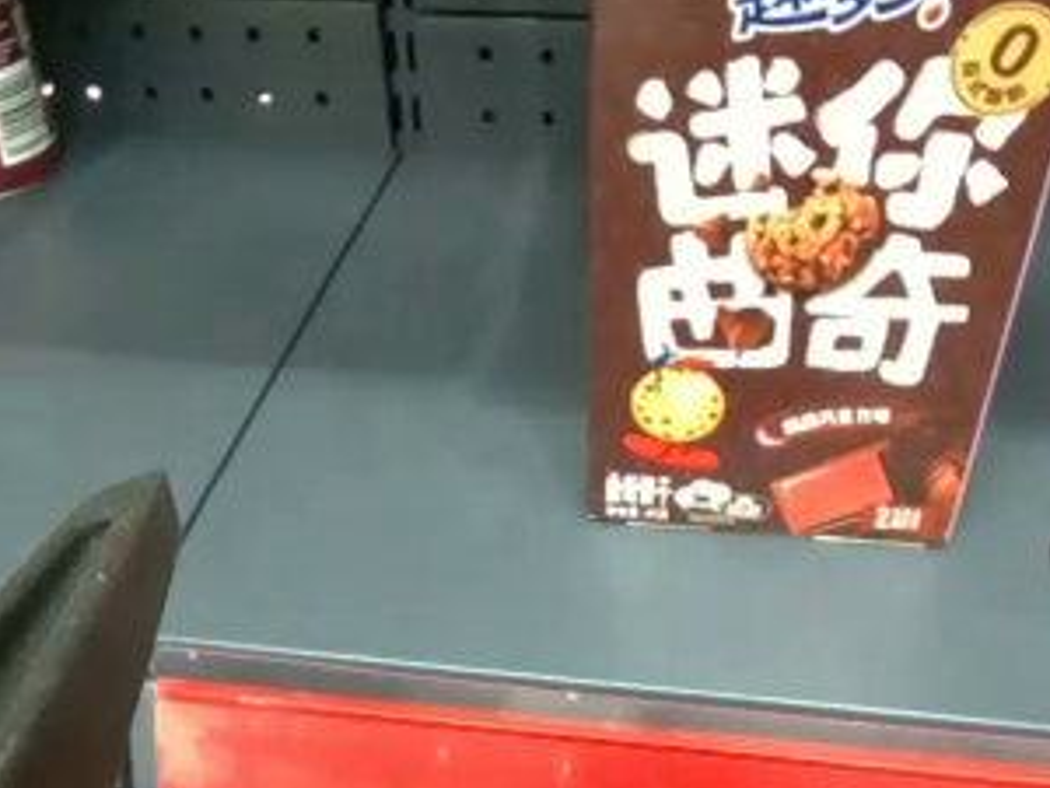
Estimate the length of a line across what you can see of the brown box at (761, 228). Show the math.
True span: about 8.3 cm
Opposite edges: (591, 227), (1032, 231)
Apparent span = sqrt((1032 - 591)^2 + (231 - 227)^2) = 441 px
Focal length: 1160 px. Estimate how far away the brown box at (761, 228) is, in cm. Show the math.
Depth = focal length * true span / apparent span = 1160 * 8.3 / 441 = 21.8 cm
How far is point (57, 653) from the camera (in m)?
0.093
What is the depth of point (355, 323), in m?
0.352
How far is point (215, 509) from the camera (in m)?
0.290
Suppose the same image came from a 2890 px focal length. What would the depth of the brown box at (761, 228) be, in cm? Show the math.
Depth = focal length * true span / apparent span = 2890 * 8.3 / 441 = 54.4 cm
